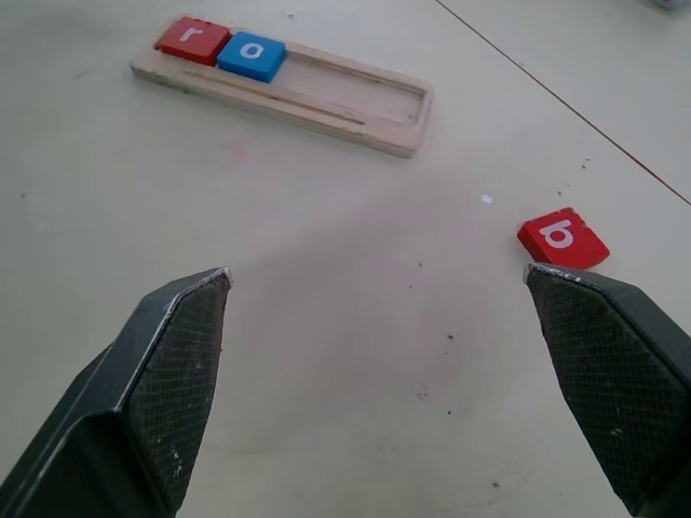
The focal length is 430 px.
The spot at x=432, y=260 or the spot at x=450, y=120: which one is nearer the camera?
Should be the spot at x=432, y=260.
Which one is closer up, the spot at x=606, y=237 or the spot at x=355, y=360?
That would be the spot at x=355, y=360.
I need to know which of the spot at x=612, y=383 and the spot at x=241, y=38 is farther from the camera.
The spot at x=241, y=38 is deeper.
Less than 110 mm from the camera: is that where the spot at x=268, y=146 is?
no
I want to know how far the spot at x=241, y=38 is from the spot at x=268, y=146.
That's roughly 77 mm.
